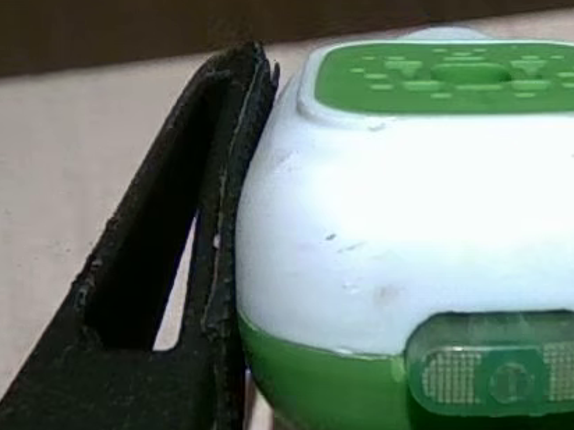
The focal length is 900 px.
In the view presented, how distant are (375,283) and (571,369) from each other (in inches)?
0.67

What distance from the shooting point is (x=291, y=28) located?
0.785ft

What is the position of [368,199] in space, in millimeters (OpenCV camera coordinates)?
(7, -1, 76)

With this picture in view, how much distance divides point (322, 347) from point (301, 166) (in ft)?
0.051

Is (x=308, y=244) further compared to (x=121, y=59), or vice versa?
(x=121, y=59)

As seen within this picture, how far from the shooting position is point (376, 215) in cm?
7.5

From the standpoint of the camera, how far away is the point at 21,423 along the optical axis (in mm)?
73

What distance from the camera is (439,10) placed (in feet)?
0.786

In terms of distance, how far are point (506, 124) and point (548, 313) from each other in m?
0.017

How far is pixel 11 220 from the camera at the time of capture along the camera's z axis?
0.696 ft

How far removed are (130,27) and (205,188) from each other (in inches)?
6.32

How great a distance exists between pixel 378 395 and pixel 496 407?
10mm

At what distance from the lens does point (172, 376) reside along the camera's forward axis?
0.249 ft

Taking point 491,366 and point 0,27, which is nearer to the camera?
point 491,366

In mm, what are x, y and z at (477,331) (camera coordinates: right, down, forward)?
(15, 9, 72)

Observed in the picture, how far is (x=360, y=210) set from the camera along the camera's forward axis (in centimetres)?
7.5

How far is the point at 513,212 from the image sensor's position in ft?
0.241

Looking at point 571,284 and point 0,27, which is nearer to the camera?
point 571,284

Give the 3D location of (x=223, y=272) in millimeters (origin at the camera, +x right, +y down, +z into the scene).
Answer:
(-6, 5, 85)

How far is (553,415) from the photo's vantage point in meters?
0.075
